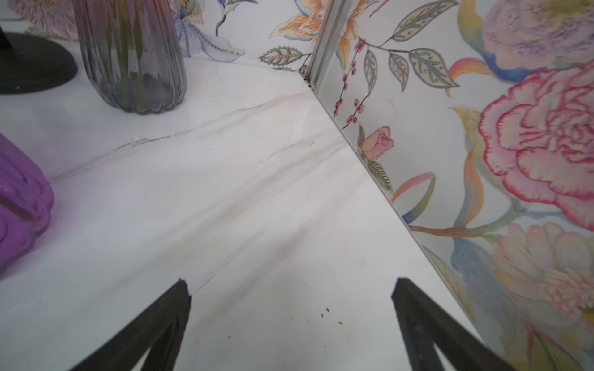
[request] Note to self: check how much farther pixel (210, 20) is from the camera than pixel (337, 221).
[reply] 0.142 meters farther.
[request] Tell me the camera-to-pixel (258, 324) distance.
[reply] Around 0.158 meters.
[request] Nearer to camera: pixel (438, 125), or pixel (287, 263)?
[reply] The closer one is pixel (287, 263).
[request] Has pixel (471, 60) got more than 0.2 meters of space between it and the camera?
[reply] yep
